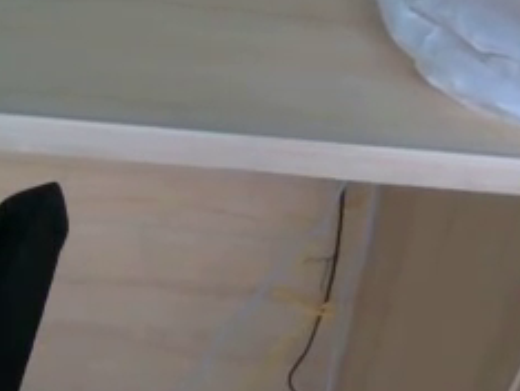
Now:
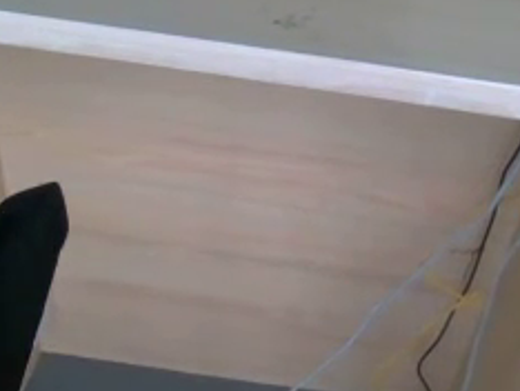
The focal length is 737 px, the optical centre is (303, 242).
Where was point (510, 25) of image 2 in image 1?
[162, 45]
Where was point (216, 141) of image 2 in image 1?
[38, 160]
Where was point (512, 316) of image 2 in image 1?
[364, 327]
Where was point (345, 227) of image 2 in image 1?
[192, 242]
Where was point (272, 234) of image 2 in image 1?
[117, 253]
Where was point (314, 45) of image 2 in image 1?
out of view
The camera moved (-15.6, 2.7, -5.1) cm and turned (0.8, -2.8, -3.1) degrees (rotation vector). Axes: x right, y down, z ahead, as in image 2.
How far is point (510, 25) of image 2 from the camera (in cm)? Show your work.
Match in image 1: (162, 45)
Lens distortion: small
Without the rotation = (162, 45) rotated by (-0.8, 2.8, 3.1) degrees = (210, 51)
Shift in x = 210 − 510 = -300 px
Pixels from centre = 210 − 303 = -93 px
Depth = (focal length × move right − pixels from centre × move ahead) ÷ shift = (737 × (-15.6) − (-93) × (-5.1)) ÷ (-300) = (-11497.2 − 474.3) ÷ (-300) = -11971.5 ÷ (-300) = 39.9 cm
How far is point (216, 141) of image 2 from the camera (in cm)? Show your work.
Match in image 1: (38, 160)
Lens distortion: small
Without the rotation = (38, 160) rotated by (-0.8, 2.8, 3.1) degrees = (83, 159)
Shift in x = 83 − 216 = -133 px
Pixels from centre = 83 − 303 = -220 px
Depth = (focal length × move right − pixels from centre × move ahead) ÷ shift = (737 × (-15.6) − (-220) × (-5.1)) ÷ (-133) = (-11497.2 − 1122) ÷ (-133) = -12619.2 ÷ (-133) = 94.9 cm
